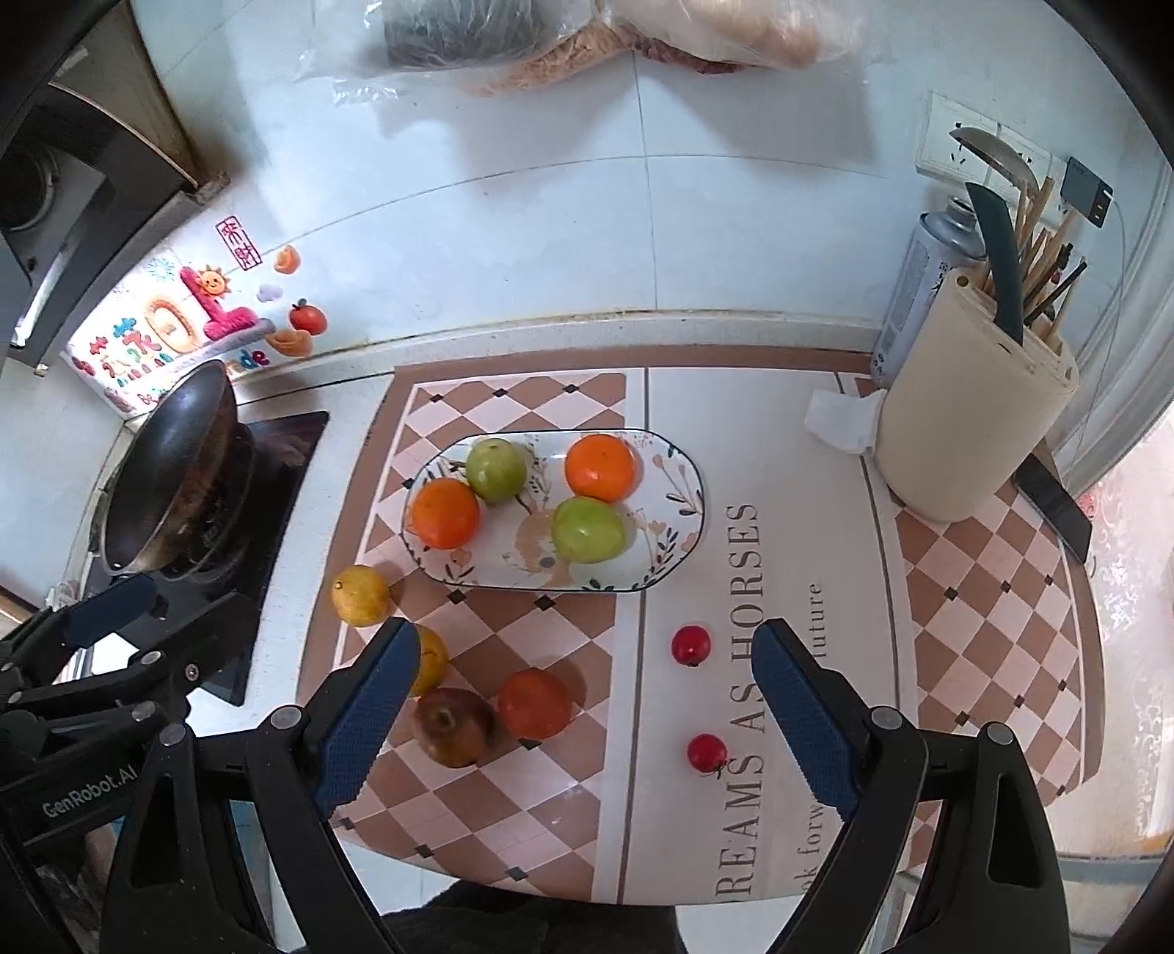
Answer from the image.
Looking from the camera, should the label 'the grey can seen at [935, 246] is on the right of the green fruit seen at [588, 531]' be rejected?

no

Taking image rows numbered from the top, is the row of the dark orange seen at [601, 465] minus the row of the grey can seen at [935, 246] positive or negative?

positive

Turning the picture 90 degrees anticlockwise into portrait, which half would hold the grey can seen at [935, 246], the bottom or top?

top

